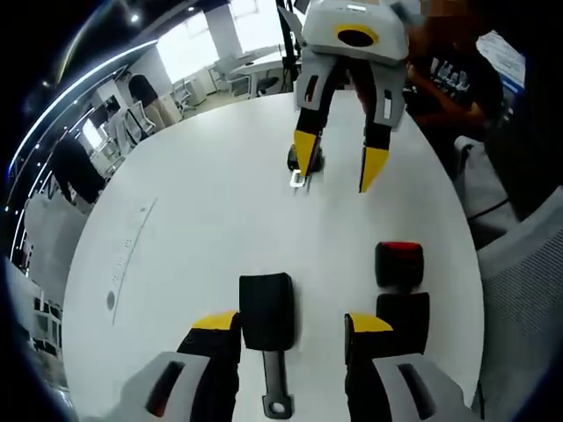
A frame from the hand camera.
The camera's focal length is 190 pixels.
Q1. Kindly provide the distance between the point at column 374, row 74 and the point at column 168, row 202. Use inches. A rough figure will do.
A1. 14 in

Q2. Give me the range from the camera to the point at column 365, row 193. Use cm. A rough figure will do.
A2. 23 cm

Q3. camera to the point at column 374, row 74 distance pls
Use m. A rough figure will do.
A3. 0.11 m

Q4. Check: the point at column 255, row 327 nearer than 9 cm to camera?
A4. no

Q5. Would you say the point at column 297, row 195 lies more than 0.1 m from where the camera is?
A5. yes

